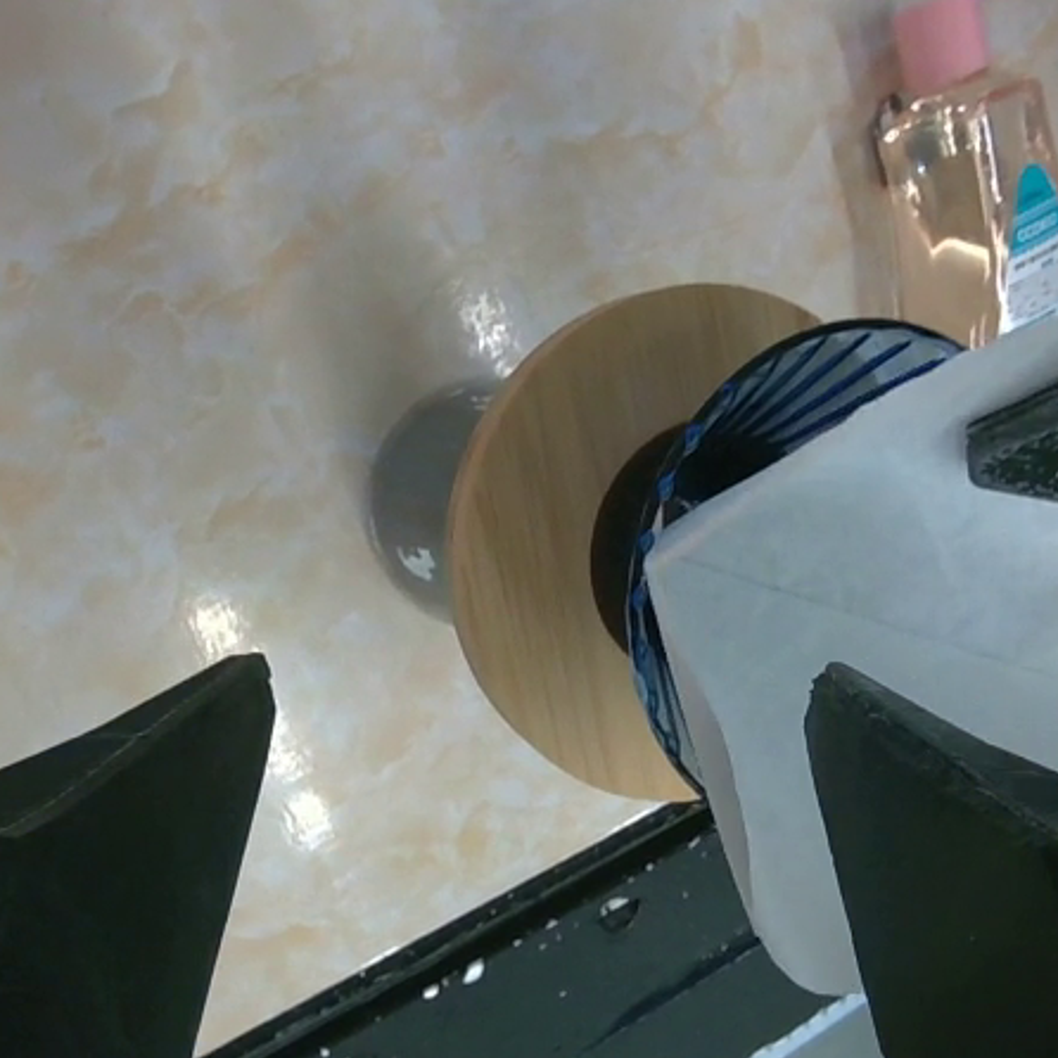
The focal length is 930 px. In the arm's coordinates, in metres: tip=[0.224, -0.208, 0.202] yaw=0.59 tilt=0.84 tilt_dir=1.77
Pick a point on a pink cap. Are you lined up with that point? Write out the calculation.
Pink cap: at (938, 32)
Spot straight below the gripper: (441, 634)
Offset right in the image: about 0.223 m
Offset up in the image: about 0.196 m
Image right, in the arm's axes = (cos(yaw), sin(yaw)) = (cos(0.59), sin(0.59)) = (0.831, 0.556)
Image up, in the arm's axes = (-sin(yaw), cos(yaw)) = (-0.556, 0.831)
Move = offset right * image right + offset up * image up = 0.223 * (0.831, 0.556) + 0.196 * (-0.556, 0.831) = (0.076, 0.287) m
Goal = tip + move = (0.224, -0.208) + (0.076, 0.287) = (0.300, 0.079) m
Distance to move = sqrt(0.076^2 + 0.287^2) = 0.297 m
Lined up (within 0.02 m)? 0.297 >= 0.02, so no
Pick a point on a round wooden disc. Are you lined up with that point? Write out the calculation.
Round wooden disc: at (627, 371)
Spot straight below the gripper: (441, 634)
Offset right in the image: about 0.039 m
Offset up in the image: about 0.055 m
Image right, in the arm's axes = (cos(yaw), sin(yaw)) = (cos(0.59), sin(0.59)) = (0.831, 0.556)
Image up, in the arm's axes = (-sin(yaw), cos(yaw)) = (-0.556, 0.831)
Move = offset right * image right + offset up * image up = 0.039 * (0.831, 0.556) + 0.055 * (-0.556, 0.831) = (0.002, 0.067) m
Goal = tip + move = (0.224, -0.208) + (0.002, 0.067) = (0.226, -0.141) m
Distance to move = sqrt(0.002^2 + 0.067^2) = 0.067 m
Lined up (within 0.02 m)? 0.067 >= 0.02, so no
